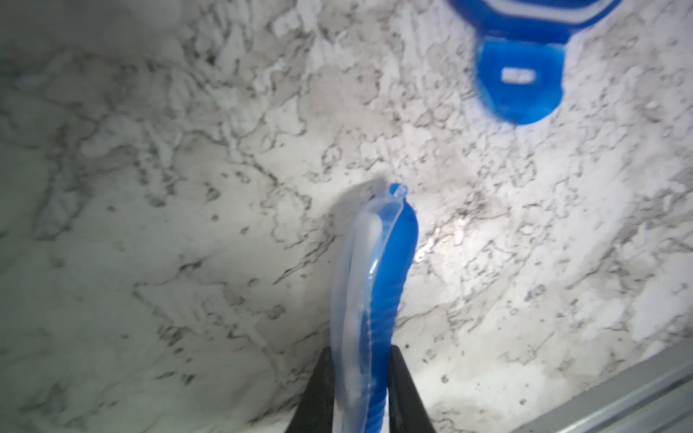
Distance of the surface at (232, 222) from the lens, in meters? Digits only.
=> 0.069
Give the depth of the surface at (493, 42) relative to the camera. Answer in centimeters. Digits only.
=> 7.2
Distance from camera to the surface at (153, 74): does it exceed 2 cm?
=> Yep.
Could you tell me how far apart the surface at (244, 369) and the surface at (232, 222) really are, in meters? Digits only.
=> 0.046
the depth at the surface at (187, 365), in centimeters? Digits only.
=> 7.6
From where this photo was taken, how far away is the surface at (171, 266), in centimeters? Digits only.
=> 6.8
